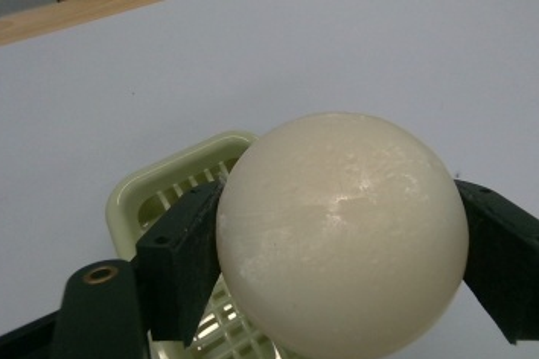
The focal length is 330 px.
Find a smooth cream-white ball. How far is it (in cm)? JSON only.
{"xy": [343, 224], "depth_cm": 7.2}
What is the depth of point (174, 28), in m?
0.26
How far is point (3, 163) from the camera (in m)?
0.20
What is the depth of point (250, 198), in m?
0.08
